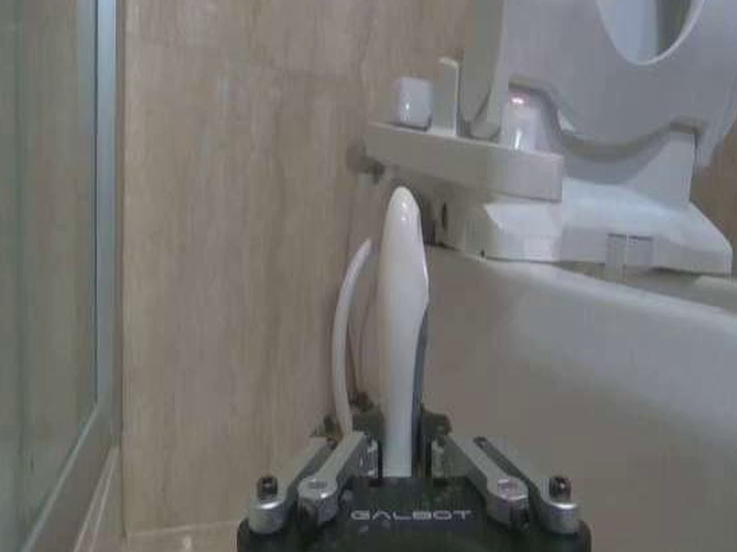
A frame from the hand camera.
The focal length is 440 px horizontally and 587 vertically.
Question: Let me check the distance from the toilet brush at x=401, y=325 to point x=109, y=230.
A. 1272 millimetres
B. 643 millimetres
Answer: B

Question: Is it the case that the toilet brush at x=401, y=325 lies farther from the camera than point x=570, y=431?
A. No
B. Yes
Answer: A

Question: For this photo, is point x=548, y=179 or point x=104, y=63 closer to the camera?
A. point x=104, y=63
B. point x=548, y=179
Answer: B

